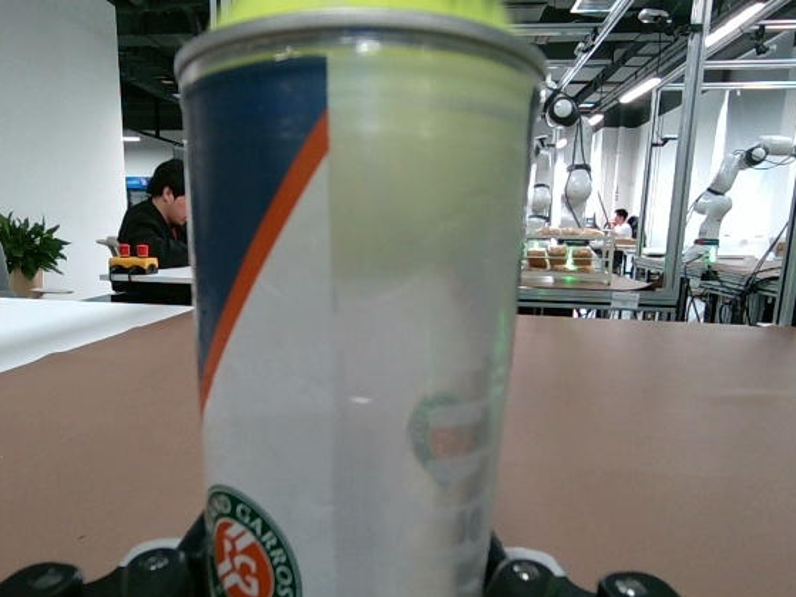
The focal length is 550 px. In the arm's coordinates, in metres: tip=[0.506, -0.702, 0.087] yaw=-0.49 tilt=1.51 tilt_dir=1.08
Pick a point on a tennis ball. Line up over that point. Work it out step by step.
Tennis ball: at (266, 4)
Going straight down, the gripper lands: below the picture
Offset right in the picture ≈ -0.009 m
Offset up in the picture ≈ -0.065 m (measured in the arm's xy plane; from this camera angle, the point appears above the landing spot)
Picture right, in the arm's axes = (cos(yaw), sin(yaw)) = (cos(-0.49), sin(-0.49)) = (0.882, -0.471)
Picture up, in the arm's axes = (-sin(yaw), cos(yaw)) = (0.471, 0.882)
Move = offset right * picture right + offset up * picture up = -0.009 * (0.882, -0.471) + (-0.065) * (0.471, 0.882) = (-0.039, -0.053) m
New position = tip + move = (0.506, -0.702) + (-0.039, -0.053) = (0.467, -0.755) m
Distance to move = sqrt((-0.039)^2 + (-0.053)^2) = 0.066 m
Lined up before moving (within 0.02 m)? 0.066 >= 0.02, so no
